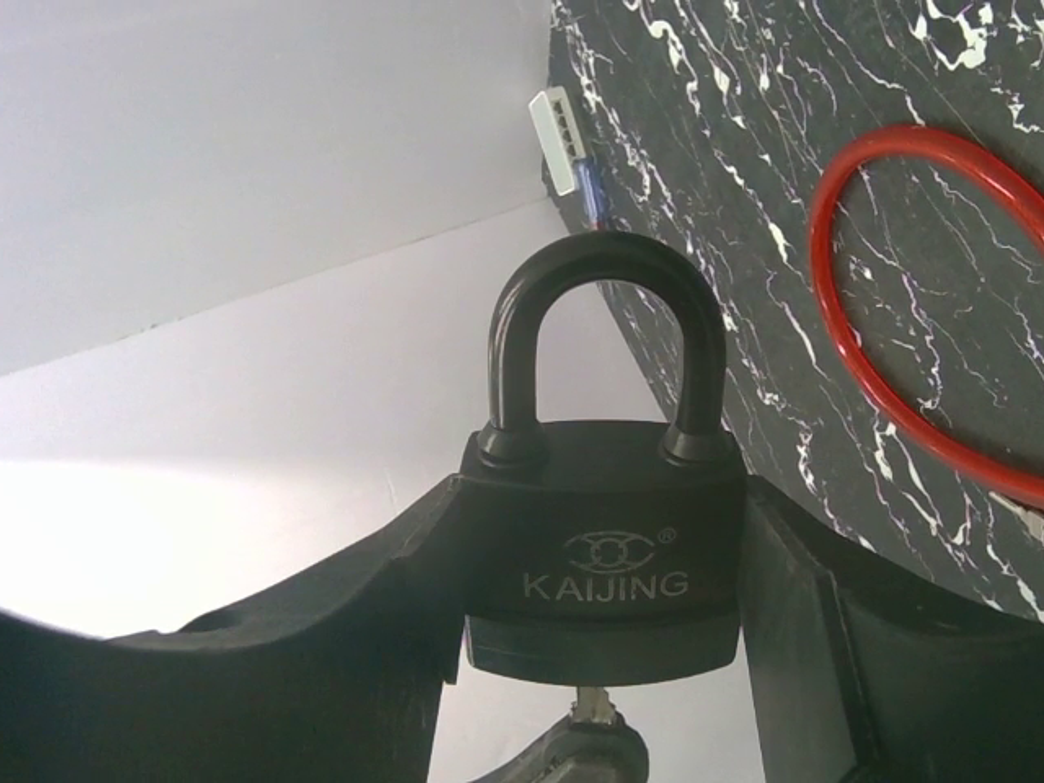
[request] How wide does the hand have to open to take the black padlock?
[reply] ~0.053 metres
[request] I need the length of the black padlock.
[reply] ~0.087 metres
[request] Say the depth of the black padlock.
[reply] ~0.129 metres
